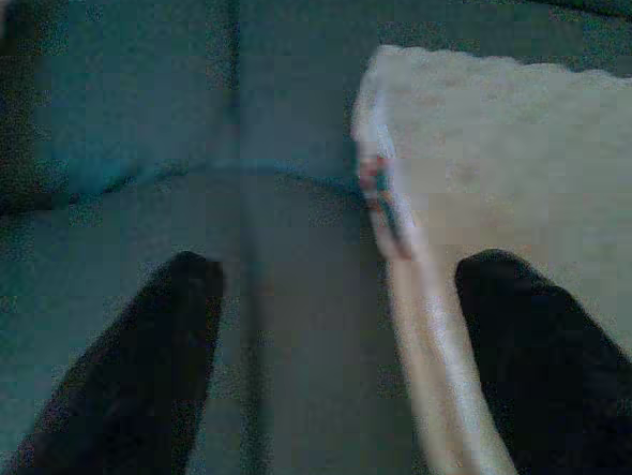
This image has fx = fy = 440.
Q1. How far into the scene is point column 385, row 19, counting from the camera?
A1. 36.6 centimeters.

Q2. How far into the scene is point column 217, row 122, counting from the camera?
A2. 26.2 centimeters.

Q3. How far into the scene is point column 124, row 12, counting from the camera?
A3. 29.9 centimeters.

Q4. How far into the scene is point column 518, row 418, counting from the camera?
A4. 7.4 centimeters.

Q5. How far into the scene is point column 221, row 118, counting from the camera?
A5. 26.5 centimeters.

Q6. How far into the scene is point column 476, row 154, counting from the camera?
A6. 19.6 centimeters.

